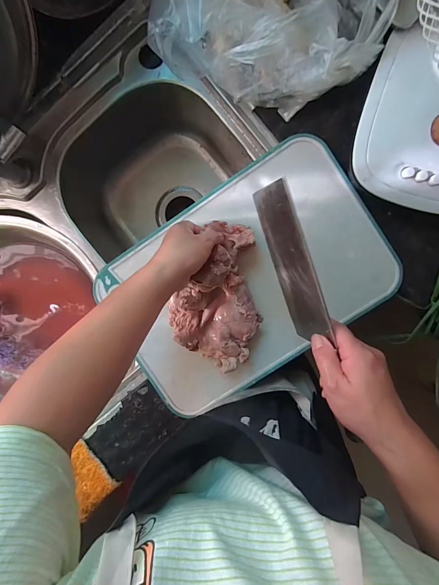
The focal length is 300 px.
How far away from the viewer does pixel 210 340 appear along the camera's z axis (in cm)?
44.8

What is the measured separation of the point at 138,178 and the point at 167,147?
0.085m

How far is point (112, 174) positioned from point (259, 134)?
0.316 meters

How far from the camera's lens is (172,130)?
613 millimetres

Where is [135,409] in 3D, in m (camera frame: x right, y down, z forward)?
(-0.134, 0.187, 0.484)

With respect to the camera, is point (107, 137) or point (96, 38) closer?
point (96, 38)

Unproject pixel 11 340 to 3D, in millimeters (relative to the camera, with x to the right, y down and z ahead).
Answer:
(-385, 88, 559)

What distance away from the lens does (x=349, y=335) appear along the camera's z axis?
30.5 centimetres

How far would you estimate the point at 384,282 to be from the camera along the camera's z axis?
17.53 inches

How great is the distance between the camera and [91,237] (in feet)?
1.988

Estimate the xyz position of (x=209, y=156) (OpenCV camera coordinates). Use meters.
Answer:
(-0.020, -0.274, 0.610)

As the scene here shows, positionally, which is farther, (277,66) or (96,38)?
(96,38)

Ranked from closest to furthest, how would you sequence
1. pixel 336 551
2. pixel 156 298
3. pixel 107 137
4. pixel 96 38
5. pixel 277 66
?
pixel 336 551 < pixel 156 298 < pixel 277 66 < pixel 96 38 < pixel 107 137

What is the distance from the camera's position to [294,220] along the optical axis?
29.0 centimetres

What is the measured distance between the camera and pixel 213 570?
183 millimetres

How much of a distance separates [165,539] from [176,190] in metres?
0.579

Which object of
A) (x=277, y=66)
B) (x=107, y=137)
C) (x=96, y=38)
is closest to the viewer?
(x=277, y=66)

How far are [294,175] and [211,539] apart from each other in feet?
1.378

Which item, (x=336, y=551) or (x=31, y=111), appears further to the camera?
(x=31, y=111)

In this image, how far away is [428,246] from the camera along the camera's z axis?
0.444 metres

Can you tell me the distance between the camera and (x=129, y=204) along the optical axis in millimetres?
630

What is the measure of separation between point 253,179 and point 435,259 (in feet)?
0.958

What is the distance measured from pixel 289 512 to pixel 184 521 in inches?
2.86
